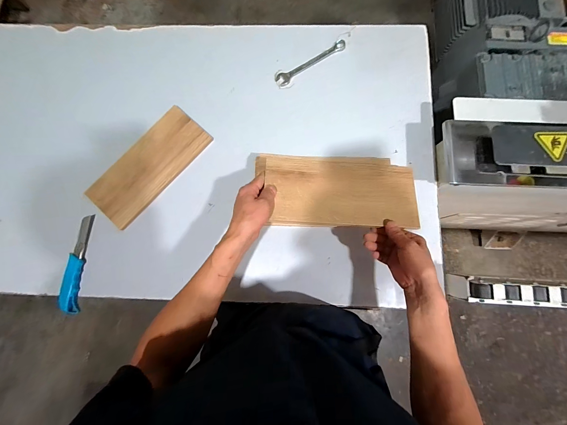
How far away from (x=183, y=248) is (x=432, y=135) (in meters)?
0.651

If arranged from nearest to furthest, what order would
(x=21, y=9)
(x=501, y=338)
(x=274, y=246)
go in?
1. (x=274, y=246)
2. (x=501, y=338)
3. (x=21, y=9)

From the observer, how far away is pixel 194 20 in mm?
1819

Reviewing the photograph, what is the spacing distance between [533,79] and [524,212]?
51.4 centimetres

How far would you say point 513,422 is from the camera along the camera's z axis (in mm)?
1372

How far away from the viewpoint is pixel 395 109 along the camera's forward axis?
24.82 inches

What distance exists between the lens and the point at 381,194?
496mm

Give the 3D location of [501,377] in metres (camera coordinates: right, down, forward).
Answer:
(1.202, 0.910, 1.389)

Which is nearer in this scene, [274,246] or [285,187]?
[285,187]

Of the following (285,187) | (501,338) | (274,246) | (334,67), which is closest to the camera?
(285,187)

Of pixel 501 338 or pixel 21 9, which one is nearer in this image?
pixel 501 338

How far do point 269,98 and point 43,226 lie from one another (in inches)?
28.53

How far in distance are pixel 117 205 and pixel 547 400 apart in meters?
2.259

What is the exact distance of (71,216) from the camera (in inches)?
30.25

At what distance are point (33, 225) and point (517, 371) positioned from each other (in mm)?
2268

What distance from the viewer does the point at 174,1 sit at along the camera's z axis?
1.843 metres

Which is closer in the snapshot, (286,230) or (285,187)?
(285,187)

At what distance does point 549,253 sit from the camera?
4.811 ft

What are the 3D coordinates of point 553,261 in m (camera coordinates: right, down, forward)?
(1.579, 0.287, 1.467)

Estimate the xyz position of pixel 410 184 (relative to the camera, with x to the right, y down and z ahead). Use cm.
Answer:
(25.6, -5.7, 50.7)

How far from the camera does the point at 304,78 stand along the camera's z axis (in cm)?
64.9

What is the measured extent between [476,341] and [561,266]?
701 millimetres

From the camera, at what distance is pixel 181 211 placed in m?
0.606
